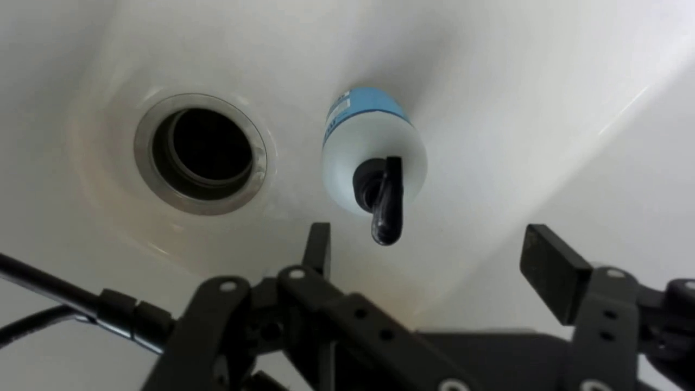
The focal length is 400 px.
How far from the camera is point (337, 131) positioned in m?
0.242

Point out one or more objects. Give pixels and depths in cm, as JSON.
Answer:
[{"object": "wall", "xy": [624, 184], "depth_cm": 36.3}]

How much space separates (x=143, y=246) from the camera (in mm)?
380

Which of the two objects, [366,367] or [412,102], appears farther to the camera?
[412,102]

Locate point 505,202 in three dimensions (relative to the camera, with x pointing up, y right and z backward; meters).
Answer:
(-0.005, 0.148, -0.381)

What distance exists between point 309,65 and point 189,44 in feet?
0.309

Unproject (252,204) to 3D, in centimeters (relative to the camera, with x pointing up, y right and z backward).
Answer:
(-0.7, -9.2, -37.5)

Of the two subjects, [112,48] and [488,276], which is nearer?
[112,48]

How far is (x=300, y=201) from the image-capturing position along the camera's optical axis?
0.375m

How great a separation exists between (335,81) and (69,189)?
252 mm

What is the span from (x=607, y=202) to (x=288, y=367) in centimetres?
33.9

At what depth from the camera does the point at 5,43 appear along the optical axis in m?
0.293

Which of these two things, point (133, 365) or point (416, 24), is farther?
point (133, 365)

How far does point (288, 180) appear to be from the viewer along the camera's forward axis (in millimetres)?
366

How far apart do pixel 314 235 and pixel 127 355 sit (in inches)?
16.03

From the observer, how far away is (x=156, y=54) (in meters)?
0.312

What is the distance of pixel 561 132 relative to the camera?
1.161 ft

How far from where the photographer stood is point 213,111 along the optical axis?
34.5 centimetres
